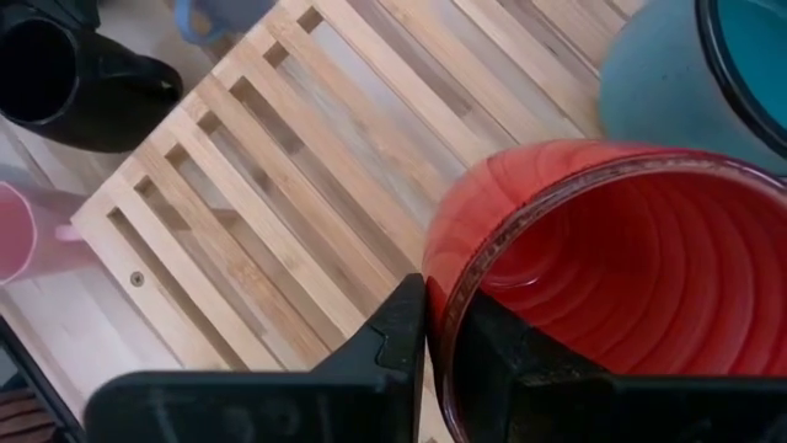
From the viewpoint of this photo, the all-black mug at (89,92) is 29 cm away.
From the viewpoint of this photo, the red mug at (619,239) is 15 cm away.
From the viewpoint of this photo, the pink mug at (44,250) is 37 cm away.
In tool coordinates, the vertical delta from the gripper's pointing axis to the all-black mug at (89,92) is 5 cm up.
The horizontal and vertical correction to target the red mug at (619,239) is 7 cm right and 0 cm up.
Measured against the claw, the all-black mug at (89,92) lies left.
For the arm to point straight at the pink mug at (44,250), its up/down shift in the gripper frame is 10 cm down.
